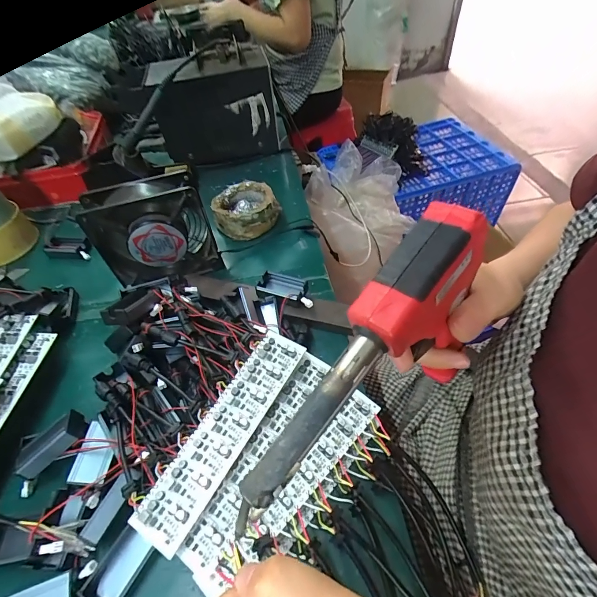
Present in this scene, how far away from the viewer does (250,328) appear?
0.331 meters

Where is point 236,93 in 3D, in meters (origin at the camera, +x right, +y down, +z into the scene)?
(-0.092, -0.303, 0.506)

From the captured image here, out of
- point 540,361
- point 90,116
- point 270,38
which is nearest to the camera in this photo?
point 540,361

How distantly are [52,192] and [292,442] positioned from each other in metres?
0.577

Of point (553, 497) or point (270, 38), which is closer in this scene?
point (553, 497)

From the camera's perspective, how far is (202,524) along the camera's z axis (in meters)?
0.242

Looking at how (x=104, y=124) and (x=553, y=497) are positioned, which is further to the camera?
(x=104, y=124)

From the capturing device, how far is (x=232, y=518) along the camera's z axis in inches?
9.65

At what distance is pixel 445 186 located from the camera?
3.605ft

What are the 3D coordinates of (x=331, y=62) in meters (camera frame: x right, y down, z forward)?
(0.114, -0.808, 1.171)

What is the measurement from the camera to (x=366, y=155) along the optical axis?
112.4 centimetres

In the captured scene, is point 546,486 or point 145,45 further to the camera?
point 145,45

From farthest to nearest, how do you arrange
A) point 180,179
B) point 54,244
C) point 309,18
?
point 309,18 > point 54,244 > point 180,179

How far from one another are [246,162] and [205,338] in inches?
15.08

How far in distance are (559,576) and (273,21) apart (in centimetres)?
115.4

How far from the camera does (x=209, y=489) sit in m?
0.247

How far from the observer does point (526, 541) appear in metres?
0.179

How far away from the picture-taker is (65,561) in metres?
0.247

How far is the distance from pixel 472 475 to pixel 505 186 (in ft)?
3.740

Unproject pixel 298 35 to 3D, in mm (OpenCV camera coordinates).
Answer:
(1, -828, 1076)

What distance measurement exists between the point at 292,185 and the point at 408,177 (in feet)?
1.750

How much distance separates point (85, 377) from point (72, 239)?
0.733ft

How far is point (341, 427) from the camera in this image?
287 mm
